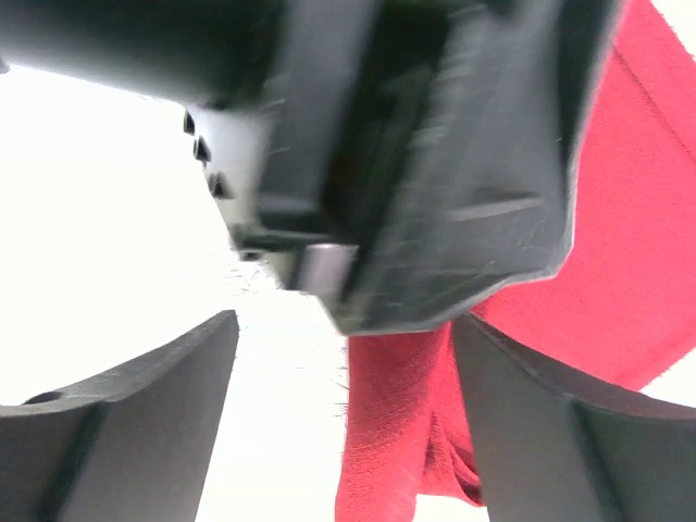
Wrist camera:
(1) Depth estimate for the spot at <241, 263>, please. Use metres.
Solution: About 0.181 m from the camera.
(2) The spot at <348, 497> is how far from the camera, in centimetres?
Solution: Looks like 20.5 cm.
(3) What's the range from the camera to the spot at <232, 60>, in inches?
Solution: Its depth is about 2.4 in.
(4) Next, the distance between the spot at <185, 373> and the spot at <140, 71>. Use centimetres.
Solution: Best guess: 6.8 cm.
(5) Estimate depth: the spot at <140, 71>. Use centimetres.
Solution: The depth is 6.0 cm.
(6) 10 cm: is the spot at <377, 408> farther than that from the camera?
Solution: Yes.
